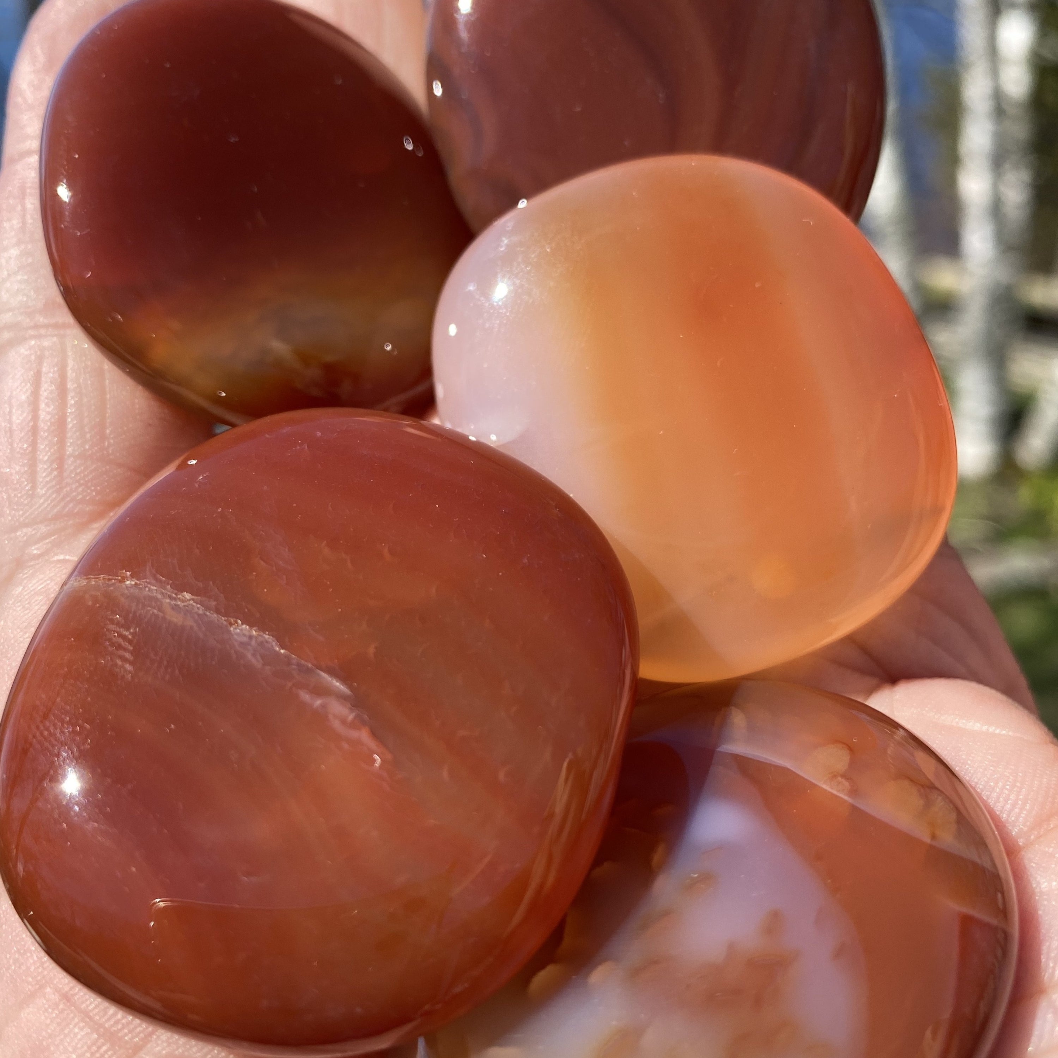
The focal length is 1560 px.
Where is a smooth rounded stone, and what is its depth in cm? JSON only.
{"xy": [709, 402], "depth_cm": 12.6}
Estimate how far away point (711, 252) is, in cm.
12.8
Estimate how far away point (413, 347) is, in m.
0.147
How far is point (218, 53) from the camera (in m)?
0.136
